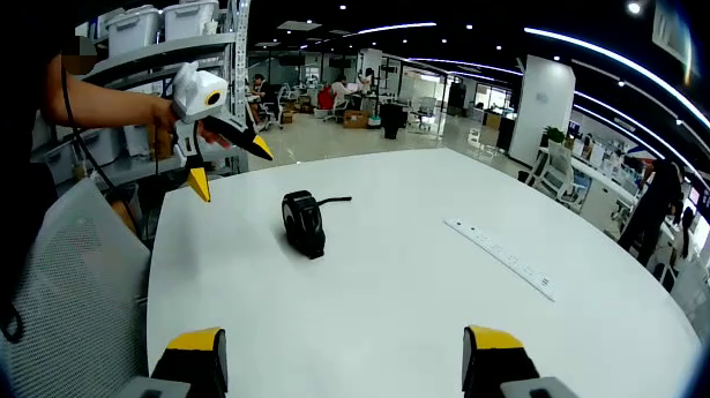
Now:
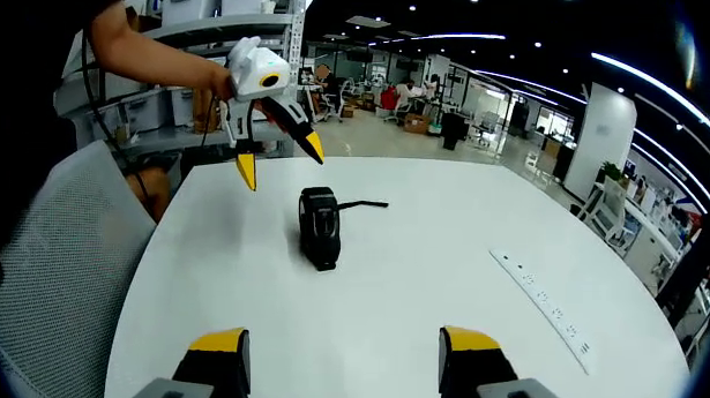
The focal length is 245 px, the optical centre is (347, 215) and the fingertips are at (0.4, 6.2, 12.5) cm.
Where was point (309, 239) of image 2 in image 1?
[299, 235]
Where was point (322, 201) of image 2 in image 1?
[305, 202]
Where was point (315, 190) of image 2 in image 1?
[297, 194]
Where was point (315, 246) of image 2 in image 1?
[305, 239]
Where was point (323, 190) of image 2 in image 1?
[303, 193]
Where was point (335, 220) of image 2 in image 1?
[318, 215]
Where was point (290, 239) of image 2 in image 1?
[279, 240]
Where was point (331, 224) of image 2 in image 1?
[316, 218]
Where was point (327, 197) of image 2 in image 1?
[307, 198]
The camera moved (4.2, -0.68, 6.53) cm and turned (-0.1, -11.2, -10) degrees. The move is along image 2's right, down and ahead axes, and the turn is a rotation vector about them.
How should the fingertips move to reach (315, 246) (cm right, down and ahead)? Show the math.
Same point in image 1: (305, 239)
Lens distortion: small
Corrected for the turn = (305, 239) rotated by (0.1, 11.2, 10) degrees = (350, 235)
Disparity in x = 350 - 315 = 35 px
Pixels from centre = 350 - 347 = 3 px
Depth = (focal length * move right - pixels from centre * move ahead) / disparity = (245 * 4.2 - 3 * 6.53) / 35 = (1029 - 19.59) / 35 = 1009.41 / 35 = 28.8 cm
Right of the camera = (x - centre x) * depth / focal length = (315 - 347) * 28.8 / 245 = -3.8 cm
Down from the camera = (y - centre y) * depth / focal length = (246 - 215) * 28.8 / 245 = 3.6 cm
Offset = (right, down, depth) - fingertips = (-3.8, 3.6, 28.8) - (0.4, 6.2, 12.5) = (-4.2, -2.6, 16.3) cm
Is that point where the fingertips would close? no
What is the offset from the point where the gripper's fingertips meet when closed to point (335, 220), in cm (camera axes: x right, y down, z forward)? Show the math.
Same point in image 1: (318, 215)
Lens distortion: small
Corrected for the turn = (318, 215) rotated by (0.1, 11.2, 10) degrees = (366, 214)
Disparity in x = 366 - 335 = 31 px
Pixels from centre = 366 - 347 = 19 px
Depth = (focal length * move right - pixels from centre * move ahead) / disparity = (245 * 4.2 - 19 * 6.53) / 31 = (1029 - 124.07) / 31 = 904.93 / 31 = 29.2 cm
Right of the camera = (x - centre x) * depth / focal length = (335 - 347) * 29.2 / 245 = -1.4 cm
Down from the camera = (y - centre y) * depth / focal length = (220 - 215) * 29.2 / 245 = 0.6 cm
Offset = (right, down, depth) - fingertips = (-1.4, 0.6, 29.2) - (0.4, 6.2, 12.5) = (-1.8, -5.6, 16.7) cm
Is that point where the fingertips would close? no
